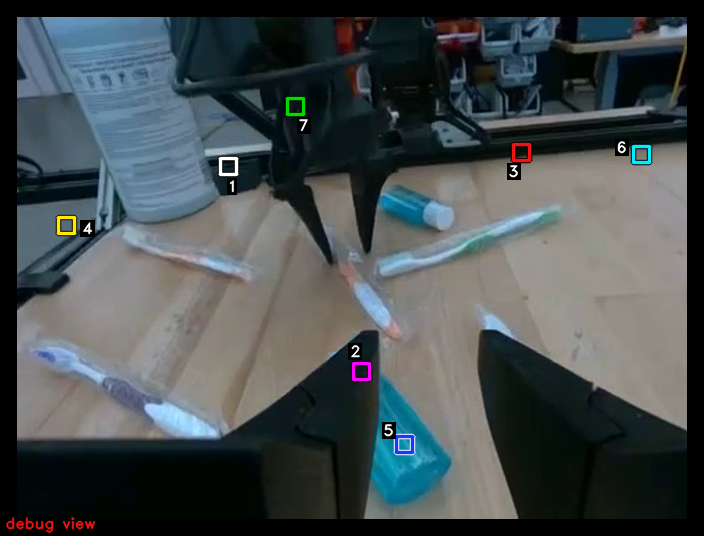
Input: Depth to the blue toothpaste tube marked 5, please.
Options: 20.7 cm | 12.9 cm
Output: 20.7 cm
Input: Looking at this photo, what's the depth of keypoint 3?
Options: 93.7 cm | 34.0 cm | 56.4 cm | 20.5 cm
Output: 56.4 cm
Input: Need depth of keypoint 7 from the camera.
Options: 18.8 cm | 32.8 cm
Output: 32.8 cm
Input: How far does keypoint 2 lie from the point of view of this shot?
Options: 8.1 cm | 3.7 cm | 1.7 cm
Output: 8.1 cm
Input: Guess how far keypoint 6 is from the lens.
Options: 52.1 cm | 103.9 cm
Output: 52.1 cm
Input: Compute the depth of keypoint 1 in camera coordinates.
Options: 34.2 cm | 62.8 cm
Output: 62.8 cm
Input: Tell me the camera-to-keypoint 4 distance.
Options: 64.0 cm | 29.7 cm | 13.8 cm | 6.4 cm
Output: 64.0 cm
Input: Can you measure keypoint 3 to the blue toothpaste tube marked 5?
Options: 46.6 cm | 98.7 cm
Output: 46.6 cm
